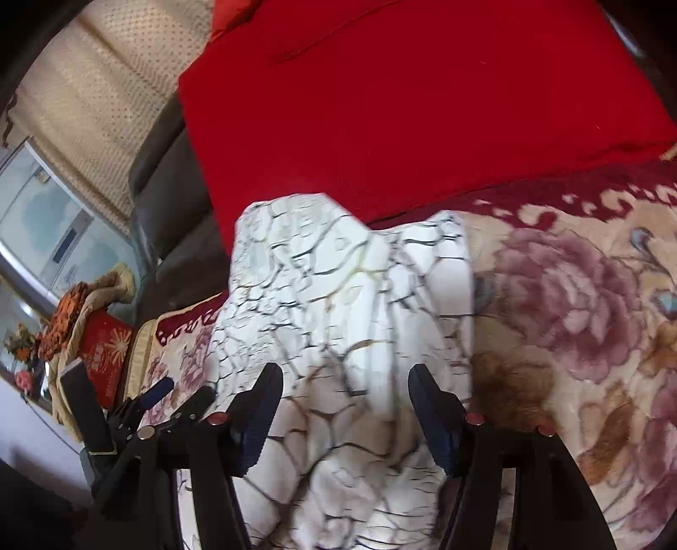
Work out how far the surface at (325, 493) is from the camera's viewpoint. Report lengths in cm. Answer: Roughly 10.5 cm from the viewpoint.
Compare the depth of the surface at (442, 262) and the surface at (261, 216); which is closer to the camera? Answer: The surface at (442, 262), by the look of it.
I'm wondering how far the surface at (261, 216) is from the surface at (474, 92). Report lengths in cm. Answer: Looks like 30.8 cm.
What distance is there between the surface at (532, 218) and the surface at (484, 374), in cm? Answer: Estimated: 16.8 cm.
